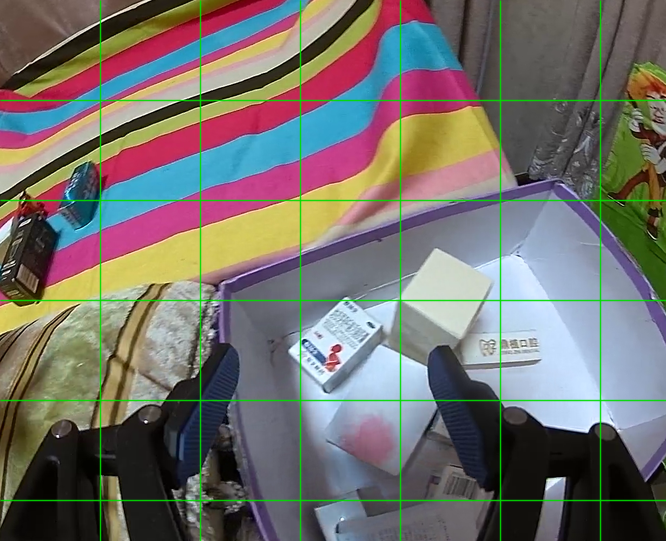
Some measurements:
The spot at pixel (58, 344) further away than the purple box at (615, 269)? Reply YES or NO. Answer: NO
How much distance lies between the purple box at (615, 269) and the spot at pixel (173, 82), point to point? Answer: 62.2 cm
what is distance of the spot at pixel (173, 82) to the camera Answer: 42.9 cm
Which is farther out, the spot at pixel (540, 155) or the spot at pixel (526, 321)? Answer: the spot at pixel (540, 155)
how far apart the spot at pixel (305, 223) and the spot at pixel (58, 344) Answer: 18.5 cm
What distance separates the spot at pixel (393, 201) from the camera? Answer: 22.6 cm
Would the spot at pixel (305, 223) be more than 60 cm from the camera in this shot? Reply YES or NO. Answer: NO
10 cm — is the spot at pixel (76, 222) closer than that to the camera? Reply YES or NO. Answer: NO
